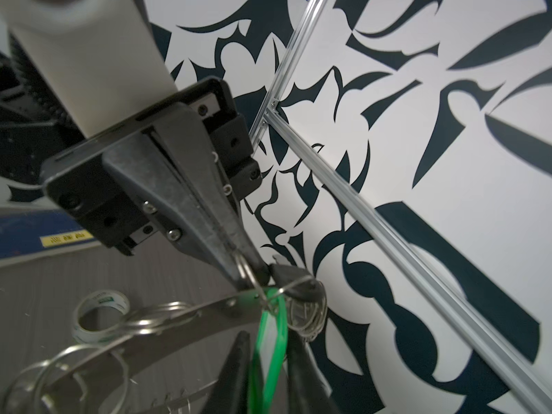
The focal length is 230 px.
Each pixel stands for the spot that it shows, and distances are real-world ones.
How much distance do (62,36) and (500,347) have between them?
19.53 inches

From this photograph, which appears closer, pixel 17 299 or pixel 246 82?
pixel 17 299

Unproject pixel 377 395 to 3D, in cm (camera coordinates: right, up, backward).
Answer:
(19.6, -34.3, -45.1)

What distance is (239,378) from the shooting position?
66 millimetres

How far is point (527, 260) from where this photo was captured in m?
0.315

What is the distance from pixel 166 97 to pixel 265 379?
0.134 meters

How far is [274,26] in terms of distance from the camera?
0.618m

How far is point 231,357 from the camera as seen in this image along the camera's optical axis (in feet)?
0.244

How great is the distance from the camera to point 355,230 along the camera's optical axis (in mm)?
512

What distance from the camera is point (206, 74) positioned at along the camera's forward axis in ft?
2.016

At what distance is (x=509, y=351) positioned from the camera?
1.018 feet

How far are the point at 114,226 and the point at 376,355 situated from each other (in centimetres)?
51.2

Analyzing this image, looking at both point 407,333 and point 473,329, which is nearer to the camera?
point 473,329

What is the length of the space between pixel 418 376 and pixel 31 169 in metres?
0.573

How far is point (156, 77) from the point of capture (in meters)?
0.118

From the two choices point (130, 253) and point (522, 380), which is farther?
point (522, 380)

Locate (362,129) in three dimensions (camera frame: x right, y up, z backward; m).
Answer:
(0.185, 0.156, -0.508)
